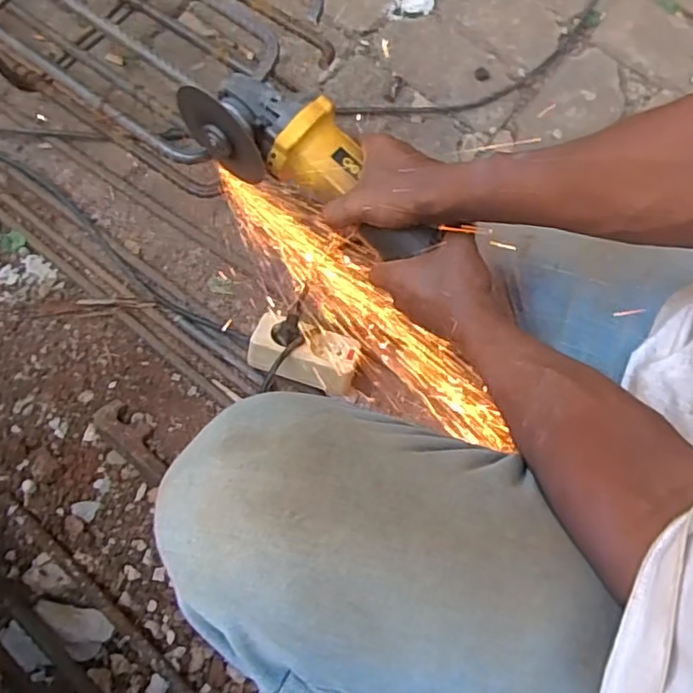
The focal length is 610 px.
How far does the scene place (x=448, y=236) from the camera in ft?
1.632

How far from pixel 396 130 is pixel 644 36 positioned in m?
0.351

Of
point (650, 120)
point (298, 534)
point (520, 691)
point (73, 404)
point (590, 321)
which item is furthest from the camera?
point (73, 404)

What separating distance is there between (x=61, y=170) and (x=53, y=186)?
0.071 ft

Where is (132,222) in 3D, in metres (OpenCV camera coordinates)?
(-0.252, -0.146, 0.719)

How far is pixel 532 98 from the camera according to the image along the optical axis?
76.2cm

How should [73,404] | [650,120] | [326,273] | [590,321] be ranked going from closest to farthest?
[650,120] < [590,321] < [326,273] < [73,404]

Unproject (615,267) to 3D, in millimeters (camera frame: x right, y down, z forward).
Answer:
(220, -64, 501)

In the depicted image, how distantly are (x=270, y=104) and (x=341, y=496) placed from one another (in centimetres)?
37.3

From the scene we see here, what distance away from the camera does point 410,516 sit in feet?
0.785

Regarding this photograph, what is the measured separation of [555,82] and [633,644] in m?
0.712

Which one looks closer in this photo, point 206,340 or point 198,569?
point 198,569

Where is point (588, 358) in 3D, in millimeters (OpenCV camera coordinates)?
(182, 9, 460)

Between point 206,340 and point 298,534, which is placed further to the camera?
point 206,340

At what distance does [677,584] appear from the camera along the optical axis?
22.4cm

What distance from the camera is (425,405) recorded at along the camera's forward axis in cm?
64.5

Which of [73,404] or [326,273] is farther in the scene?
[73,404]

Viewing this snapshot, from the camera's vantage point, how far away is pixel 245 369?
0.674 m

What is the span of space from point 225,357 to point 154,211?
20.1cm

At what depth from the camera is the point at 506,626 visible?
24.5 centimetres

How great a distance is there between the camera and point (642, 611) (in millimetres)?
235

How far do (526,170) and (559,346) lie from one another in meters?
0.151

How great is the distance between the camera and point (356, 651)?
23.2 centimetres
